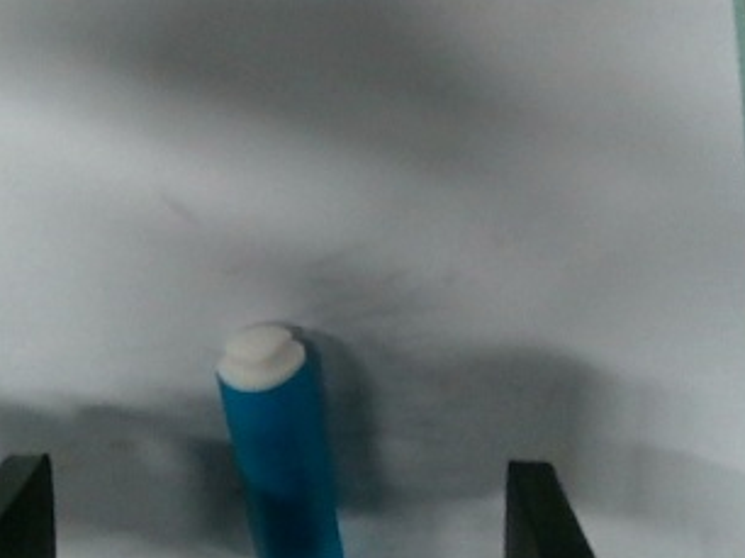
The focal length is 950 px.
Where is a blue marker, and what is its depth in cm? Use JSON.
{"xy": [271, 388], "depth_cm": 15.8}
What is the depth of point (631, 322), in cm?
16.8
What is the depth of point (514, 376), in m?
0.170
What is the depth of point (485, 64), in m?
0.156
